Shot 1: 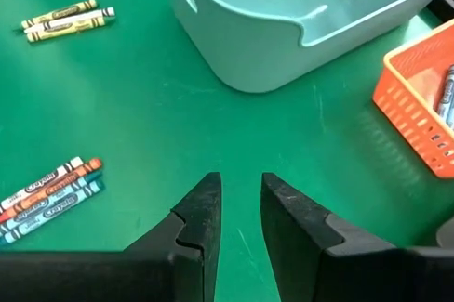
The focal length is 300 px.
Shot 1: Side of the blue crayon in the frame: left.
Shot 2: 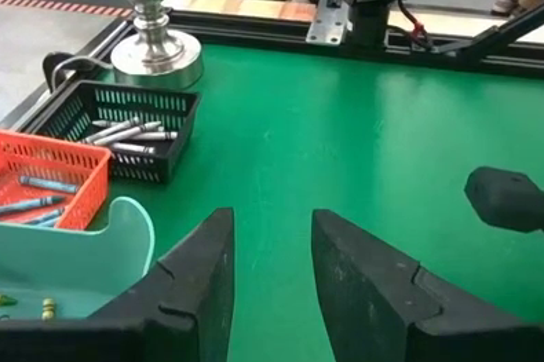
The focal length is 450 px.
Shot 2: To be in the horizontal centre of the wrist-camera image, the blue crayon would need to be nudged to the right.
